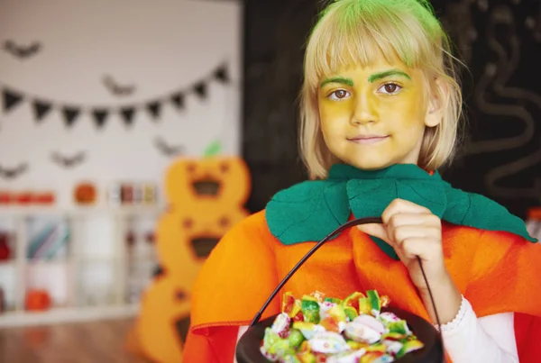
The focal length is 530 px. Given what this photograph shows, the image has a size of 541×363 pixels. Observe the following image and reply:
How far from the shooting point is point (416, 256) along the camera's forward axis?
632 millimetres

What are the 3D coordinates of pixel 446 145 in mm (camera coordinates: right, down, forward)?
(270, -55, 817)

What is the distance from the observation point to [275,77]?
3.42 metres

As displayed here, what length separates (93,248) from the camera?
4.36 meters

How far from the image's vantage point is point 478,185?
175cm

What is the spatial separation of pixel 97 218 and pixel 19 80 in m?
1.22

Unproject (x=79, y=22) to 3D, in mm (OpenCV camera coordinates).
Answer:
(-1499, -1248, 4199)

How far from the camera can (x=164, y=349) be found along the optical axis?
118 inches

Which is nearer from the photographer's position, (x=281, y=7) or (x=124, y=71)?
(x=281, y=7)

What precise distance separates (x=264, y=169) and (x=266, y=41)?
92 centimetres

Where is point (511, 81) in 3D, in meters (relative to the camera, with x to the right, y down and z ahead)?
(0.83, -0.34, 1.83)

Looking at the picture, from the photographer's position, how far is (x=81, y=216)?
415 cm

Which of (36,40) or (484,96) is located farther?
(36,40)

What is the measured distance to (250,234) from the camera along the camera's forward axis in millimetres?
837

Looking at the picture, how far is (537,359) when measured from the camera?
29.1 inches

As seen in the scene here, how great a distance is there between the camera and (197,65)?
4531 millimetres

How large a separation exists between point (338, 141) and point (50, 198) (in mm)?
3778

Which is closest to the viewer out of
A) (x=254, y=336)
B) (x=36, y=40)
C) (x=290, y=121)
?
(x=254, y=336)

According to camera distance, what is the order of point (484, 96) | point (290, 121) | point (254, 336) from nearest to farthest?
point (254, 336) → point (484, 96) → point (290, 121)

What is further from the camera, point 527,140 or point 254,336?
point 527,140

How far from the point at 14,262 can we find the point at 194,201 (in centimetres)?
174

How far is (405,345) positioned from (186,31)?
14.2ft

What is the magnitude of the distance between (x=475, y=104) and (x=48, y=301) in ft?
11.6
